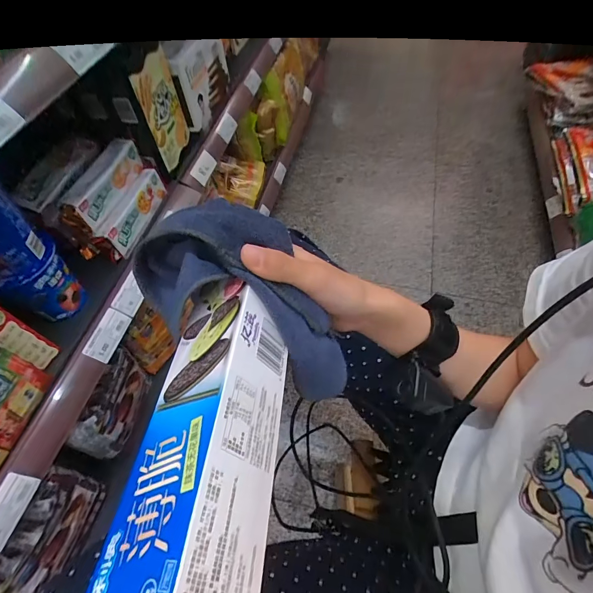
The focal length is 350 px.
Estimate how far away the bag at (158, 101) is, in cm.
63.0
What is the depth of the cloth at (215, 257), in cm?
25.8
